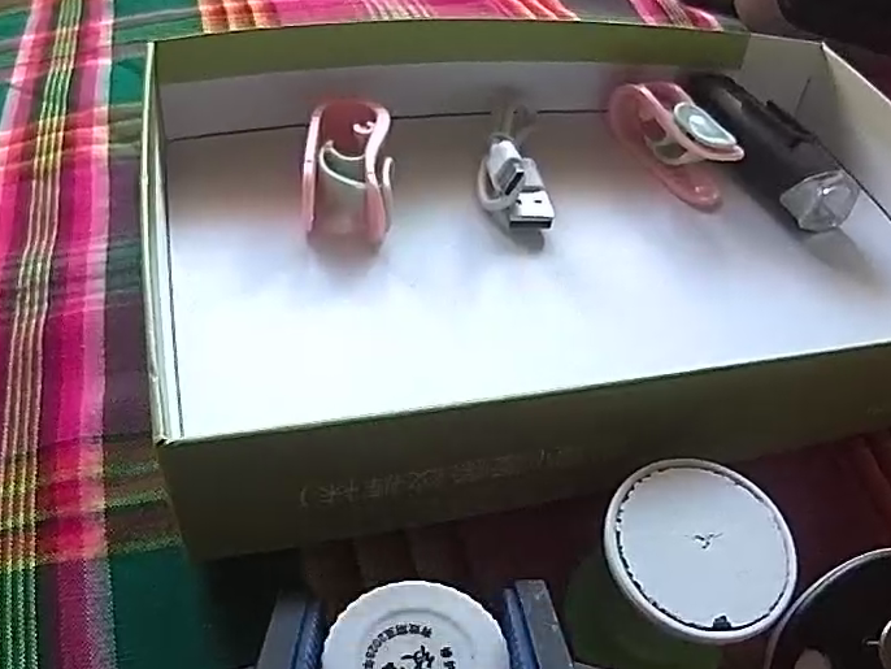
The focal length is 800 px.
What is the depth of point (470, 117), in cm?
24.4
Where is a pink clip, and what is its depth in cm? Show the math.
Location: (347, 131)
Endpoints: (303, 169), (391, 173)
Size in pixels = sqrt((391 - 303)^2 + (173 - 169)^2) = 88 px
Physical size ≈ 2.3 cm
Depth = focal length * physical size / size in pixels = 800 * 2.3 / 88 = 20.9 cm
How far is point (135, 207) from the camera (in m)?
0.207
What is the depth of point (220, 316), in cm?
18.1
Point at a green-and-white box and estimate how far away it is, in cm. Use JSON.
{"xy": [268, 355], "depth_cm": 17.5}
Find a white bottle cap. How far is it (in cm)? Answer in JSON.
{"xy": [412, 659], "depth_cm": 10.8}
